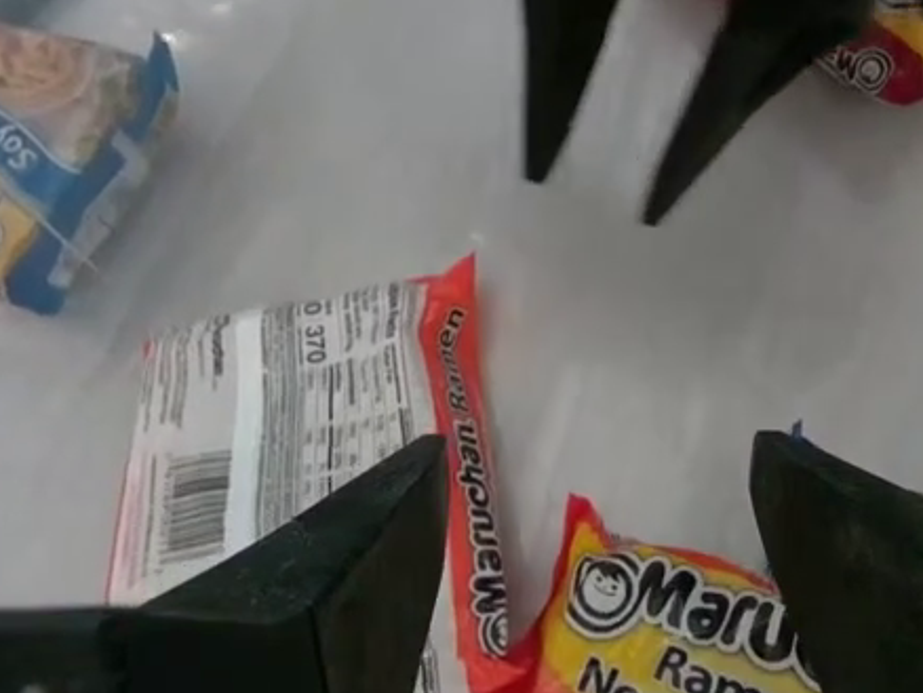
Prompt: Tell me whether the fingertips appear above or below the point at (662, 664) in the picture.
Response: above

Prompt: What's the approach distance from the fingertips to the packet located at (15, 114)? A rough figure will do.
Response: 17 centimetres

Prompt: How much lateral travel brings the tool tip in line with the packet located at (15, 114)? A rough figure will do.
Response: 21 centimetres left

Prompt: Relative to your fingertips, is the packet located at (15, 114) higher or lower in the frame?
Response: higher

